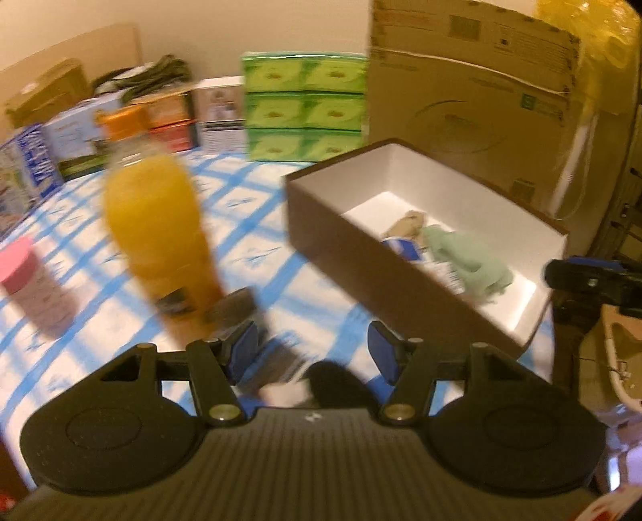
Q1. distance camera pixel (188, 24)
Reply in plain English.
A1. From the viewpoint of this photo, pixel (188, 24) is 43.1 inches away.

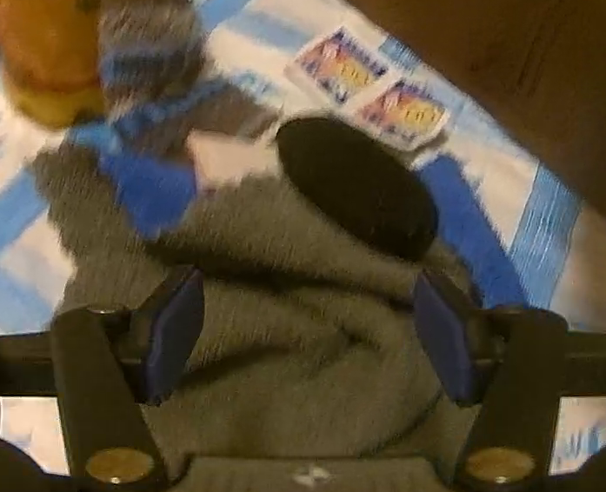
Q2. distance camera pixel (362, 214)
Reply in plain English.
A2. From the viewpoint of this photo, pixel (362, 214) is 11.0 inches away.

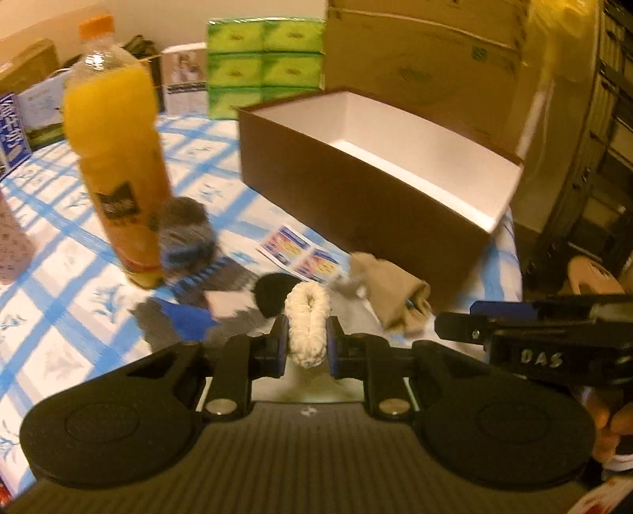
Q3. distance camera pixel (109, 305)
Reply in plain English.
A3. From the viewpoint of this photo, pixel (109, 305) is 10.6 inches away.

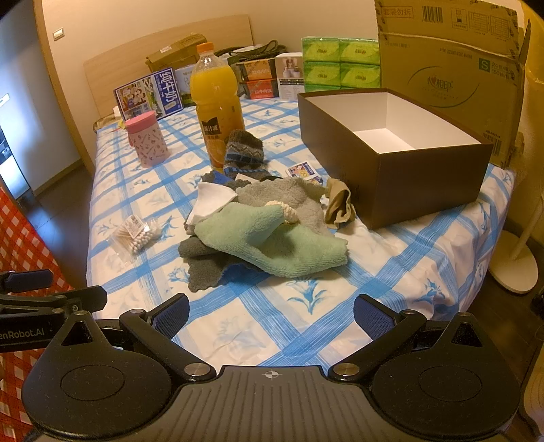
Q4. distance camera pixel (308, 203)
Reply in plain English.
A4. From the viewpoint of this photo, pixel (308, 203) is 14.6 inches away.

